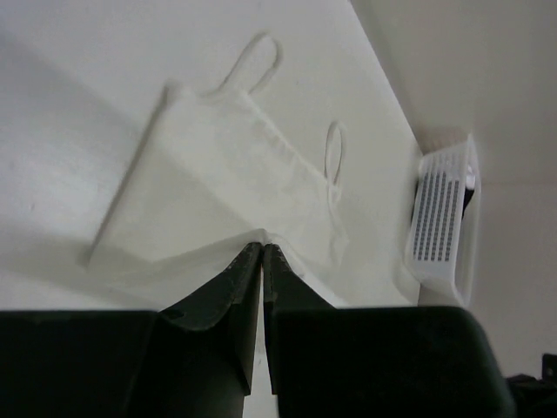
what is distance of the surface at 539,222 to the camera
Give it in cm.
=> Roughly 79.0 centimetres from the viewpoint.
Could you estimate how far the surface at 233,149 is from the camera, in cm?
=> Somewhere near 32.2 centimetres.
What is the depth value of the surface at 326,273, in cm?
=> Somewhere near 46.7 centimetres.
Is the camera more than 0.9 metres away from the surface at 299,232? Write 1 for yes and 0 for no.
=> 0
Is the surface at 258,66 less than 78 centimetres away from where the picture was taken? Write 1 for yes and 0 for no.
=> 1
